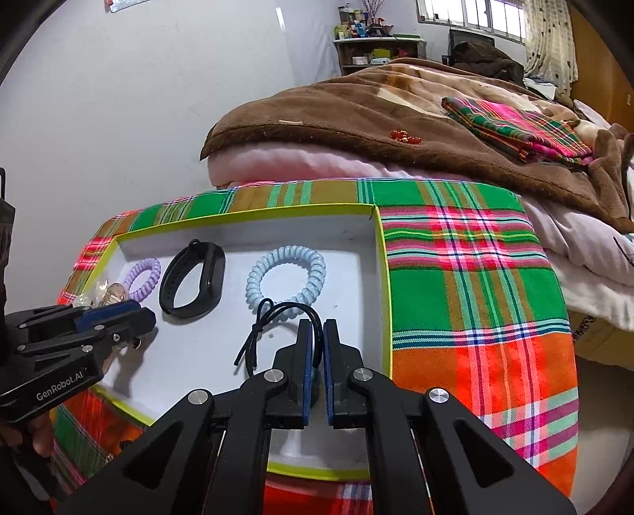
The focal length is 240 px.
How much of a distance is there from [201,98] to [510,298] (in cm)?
124.7

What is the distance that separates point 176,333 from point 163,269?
7.8 centimetres

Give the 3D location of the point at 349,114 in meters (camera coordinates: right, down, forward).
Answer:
(0.059, -0.264, 0.363)

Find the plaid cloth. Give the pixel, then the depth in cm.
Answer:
[475, 296], 13.1 cm

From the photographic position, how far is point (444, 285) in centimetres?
14.1

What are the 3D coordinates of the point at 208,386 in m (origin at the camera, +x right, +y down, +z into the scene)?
(-0.065, 0.074, 0.126)

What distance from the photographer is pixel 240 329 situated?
0.148 meters

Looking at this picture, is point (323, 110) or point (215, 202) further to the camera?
point (323, 110)

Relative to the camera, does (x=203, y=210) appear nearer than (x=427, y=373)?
No

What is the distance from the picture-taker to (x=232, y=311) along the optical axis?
0.157m

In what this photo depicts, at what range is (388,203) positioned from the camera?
195 millimetres

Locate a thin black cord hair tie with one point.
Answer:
[269,317]

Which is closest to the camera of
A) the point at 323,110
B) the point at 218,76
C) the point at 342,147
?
the point at 342,147

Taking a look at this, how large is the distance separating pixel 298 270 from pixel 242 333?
0.187 ft

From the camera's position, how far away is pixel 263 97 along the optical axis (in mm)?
1135

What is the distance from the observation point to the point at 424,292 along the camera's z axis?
0.141 metres

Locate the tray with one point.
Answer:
(382, 277)

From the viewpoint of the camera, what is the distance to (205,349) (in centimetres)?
14.3

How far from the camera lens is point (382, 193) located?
205mm

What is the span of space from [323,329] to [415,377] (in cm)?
5.7
